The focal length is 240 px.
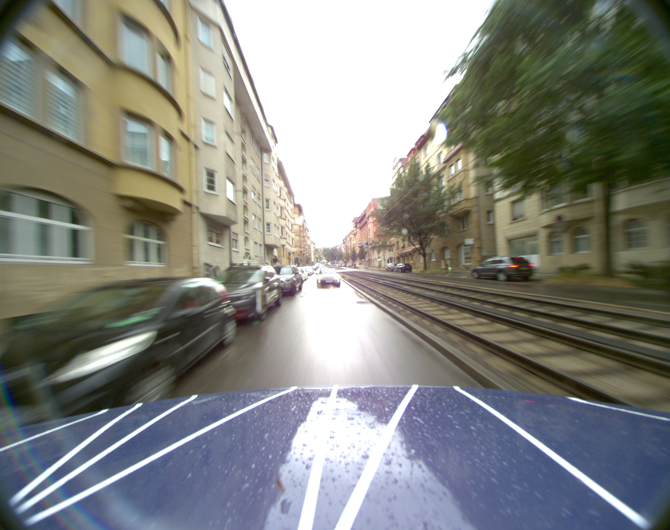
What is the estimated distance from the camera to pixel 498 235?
22.0m

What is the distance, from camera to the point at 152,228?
912cm

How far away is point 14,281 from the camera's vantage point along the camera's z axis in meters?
4.90

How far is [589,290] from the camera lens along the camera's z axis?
10.4m

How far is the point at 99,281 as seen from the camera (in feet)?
22.2

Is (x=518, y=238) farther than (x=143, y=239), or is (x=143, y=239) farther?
(x=518, y=238)

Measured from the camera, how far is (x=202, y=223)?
498 inches

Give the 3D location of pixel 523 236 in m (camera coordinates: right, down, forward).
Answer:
(15.47, -2.61, 19.50)

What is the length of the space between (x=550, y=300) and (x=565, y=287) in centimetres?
466

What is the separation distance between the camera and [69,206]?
239 inches

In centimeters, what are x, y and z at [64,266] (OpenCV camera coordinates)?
(-693, -4, 600)

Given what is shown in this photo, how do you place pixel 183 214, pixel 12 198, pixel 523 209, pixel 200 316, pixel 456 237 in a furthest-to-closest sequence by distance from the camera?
1. pixel 456 237
2. pixel 523 209
3. pixel 183 214
4. pixel 12 198
5. pixel 200 316

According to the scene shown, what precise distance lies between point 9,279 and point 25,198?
1.82 metres

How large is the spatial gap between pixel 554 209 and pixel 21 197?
80.7 ft

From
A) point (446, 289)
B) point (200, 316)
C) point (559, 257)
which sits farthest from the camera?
point (559, 257)

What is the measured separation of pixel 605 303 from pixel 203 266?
55.2 feet

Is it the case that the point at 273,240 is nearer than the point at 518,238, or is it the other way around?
the point at 518,238

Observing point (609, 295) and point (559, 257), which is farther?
point (559, 257)

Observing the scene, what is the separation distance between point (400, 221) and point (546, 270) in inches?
550

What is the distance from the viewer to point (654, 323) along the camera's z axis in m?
5.56

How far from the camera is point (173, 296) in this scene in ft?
11.1

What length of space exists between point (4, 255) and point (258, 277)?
553 centimetres

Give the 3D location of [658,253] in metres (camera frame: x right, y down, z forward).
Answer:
(15.95, -0.69, 11.65)
